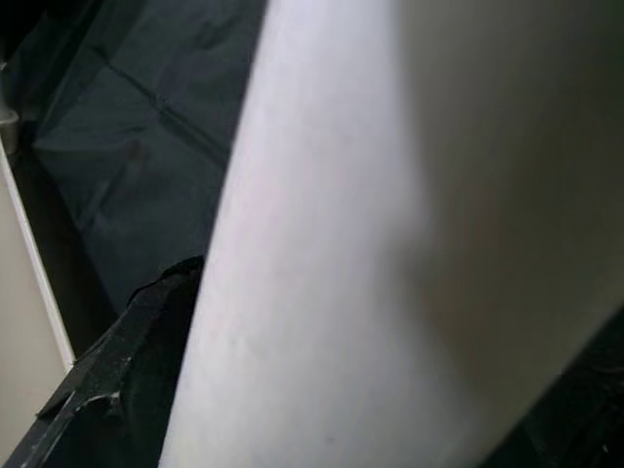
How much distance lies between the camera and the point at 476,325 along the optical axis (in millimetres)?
56

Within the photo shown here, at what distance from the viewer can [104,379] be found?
0.201 ft

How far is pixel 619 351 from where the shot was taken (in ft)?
0.200

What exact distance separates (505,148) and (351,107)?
0.021m

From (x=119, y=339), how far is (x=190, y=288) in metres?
0.015

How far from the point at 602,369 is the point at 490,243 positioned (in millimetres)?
30

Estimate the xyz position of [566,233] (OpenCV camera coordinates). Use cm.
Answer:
(3.7, 0.0, 5.6)

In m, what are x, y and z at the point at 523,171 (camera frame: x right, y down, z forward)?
(0.028, -0.008, 0.052)

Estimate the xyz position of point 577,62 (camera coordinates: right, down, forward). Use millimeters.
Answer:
(32, -20, 48)

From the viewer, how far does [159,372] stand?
6.7 cm

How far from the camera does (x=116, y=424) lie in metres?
0.059

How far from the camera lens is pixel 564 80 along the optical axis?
0.049m

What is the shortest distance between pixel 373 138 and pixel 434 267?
0.019 meters

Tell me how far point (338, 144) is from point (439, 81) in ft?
0.050

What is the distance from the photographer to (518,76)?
0.049 meters

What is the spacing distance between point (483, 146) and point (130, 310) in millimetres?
63

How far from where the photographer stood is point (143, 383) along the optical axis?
0.064 m

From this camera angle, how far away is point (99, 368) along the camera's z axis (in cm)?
6.2
